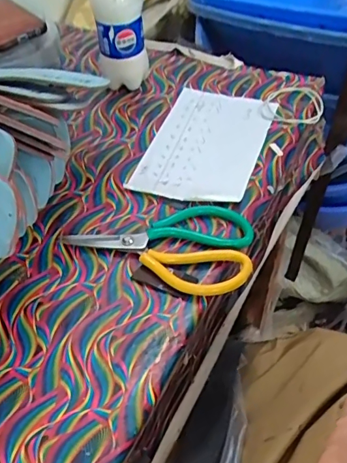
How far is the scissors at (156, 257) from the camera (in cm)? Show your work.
Edge pixels: (77, 246), (232, 210)
Physical size across the view: about 16.2 cm
Size in the image = sqrt((232 - 77)^2 + (246 - 210)^2) = 159 px
Focal length: about 460 px
Distance = focal length * physical size / size in the image = 460 * 16.2 / 159 = 46.9 cm
